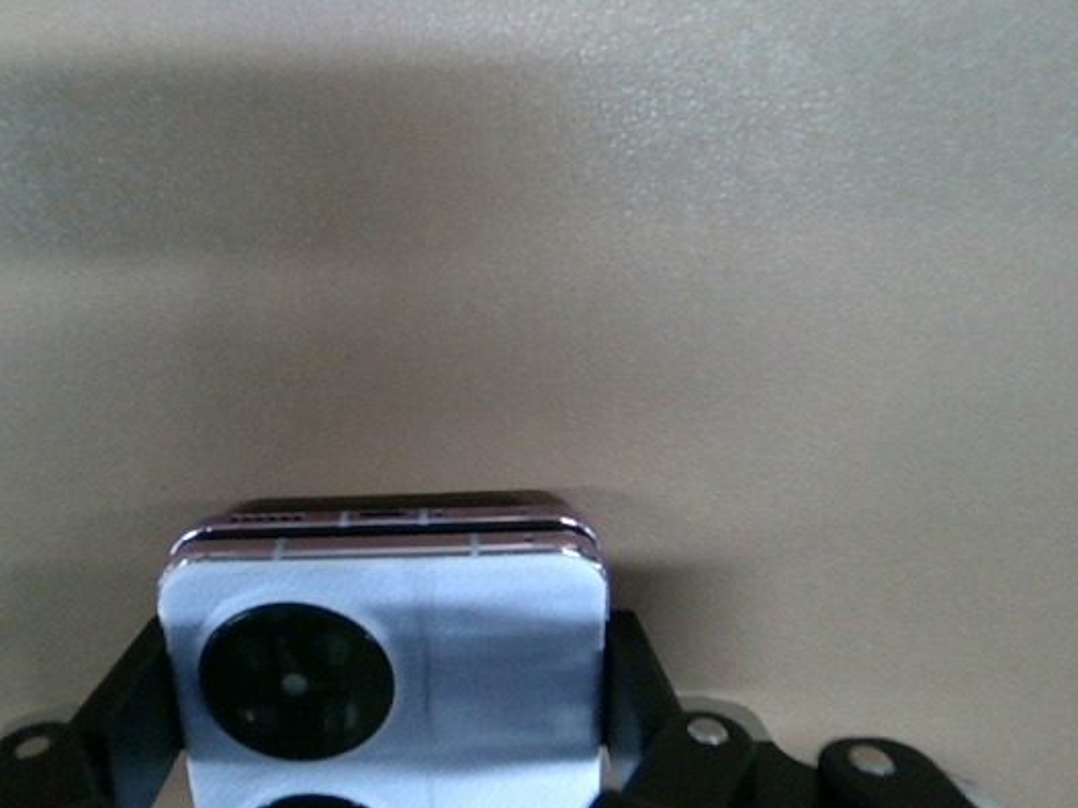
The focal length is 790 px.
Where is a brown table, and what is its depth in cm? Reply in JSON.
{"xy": [442, 160], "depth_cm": 12.8}
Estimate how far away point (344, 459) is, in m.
0.142
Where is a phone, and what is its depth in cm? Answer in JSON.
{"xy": [383, 661], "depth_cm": 13.1}
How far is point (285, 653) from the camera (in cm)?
13.0
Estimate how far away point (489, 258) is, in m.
0.132
